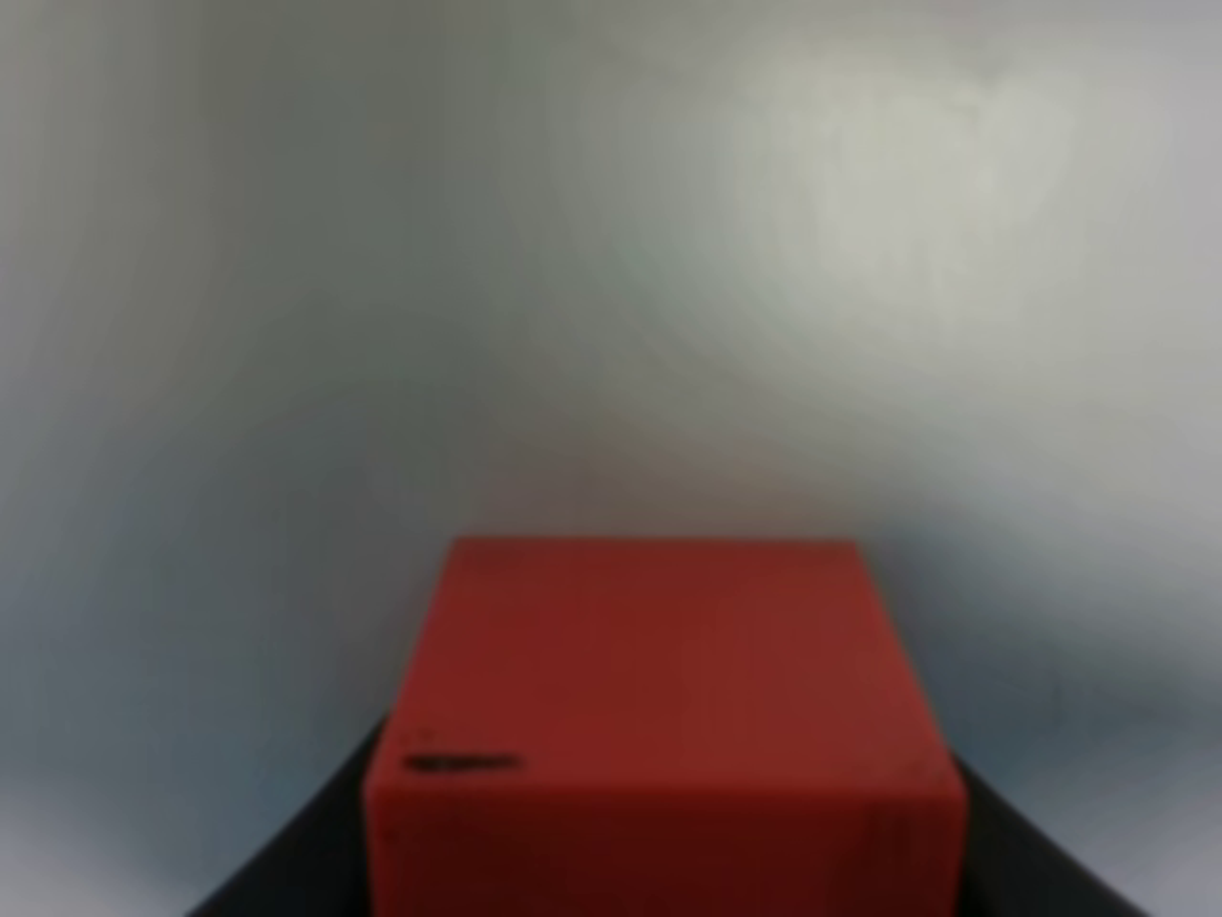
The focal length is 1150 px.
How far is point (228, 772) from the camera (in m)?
0.13
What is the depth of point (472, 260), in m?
0.11
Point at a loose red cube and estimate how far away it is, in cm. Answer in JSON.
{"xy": [659, 734], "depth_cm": 8.5}
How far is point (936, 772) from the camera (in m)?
0.08
